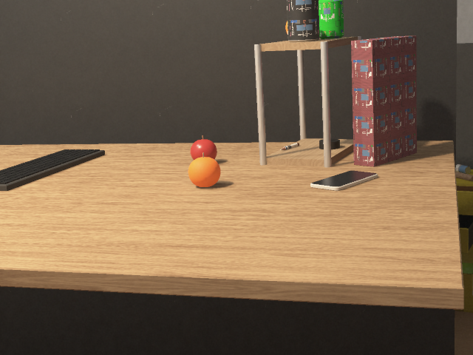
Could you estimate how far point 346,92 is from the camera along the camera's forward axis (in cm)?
219.1

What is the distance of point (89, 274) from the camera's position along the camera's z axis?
1050mm

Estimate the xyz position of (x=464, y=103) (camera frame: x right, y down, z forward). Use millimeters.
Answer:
(1008, -328, 3231)

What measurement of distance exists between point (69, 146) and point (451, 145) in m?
1.099

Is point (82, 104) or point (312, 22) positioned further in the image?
point (82, 104)

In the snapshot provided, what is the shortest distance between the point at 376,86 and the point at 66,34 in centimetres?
119.0

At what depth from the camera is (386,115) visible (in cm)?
167.3

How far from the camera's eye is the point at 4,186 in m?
1.618

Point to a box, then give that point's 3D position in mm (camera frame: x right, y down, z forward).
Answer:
(383, 99), at (334, -177, 1657)

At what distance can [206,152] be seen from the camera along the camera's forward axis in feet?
5.809

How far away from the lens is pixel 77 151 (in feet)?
6.521

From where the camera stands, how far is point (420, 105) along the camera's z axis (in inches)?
84.36

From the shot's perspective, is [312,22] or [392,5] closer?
[312,22]

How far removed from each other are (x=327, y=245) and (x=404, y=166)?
0.601 meters

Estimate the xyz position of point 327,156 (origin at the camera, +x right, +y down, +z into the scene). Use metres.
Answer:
(0.209, -0.048, 1.676)

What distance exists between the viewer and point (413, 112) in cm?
176.1

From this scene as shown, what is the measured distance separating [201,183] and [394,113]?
0.498 m

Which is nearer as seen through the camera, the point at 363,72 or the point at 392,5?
the point at 363,72
